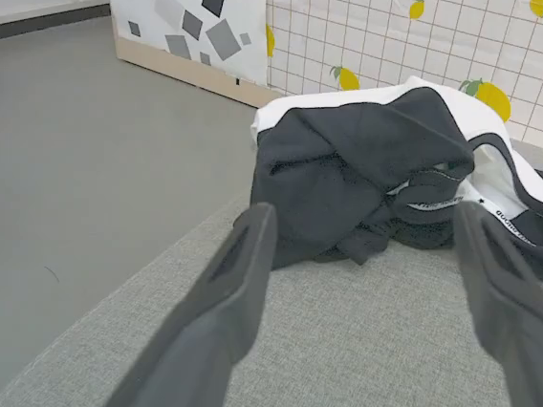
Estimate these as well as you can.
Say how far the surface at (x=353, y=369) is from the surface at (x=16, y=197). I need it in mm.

962 millimetres

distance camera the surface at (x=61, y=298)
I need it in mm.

815 millimetres

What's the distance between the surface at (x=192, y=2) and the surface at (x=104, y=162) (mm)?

496 millimetres

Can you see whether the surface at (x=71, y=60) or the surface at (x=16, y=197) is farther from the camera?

the surface at (x=71, y=60)

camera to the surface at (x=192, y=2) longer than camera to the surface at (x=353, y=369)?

yes

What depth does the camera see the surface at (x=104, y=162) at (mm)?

1145 millimetres

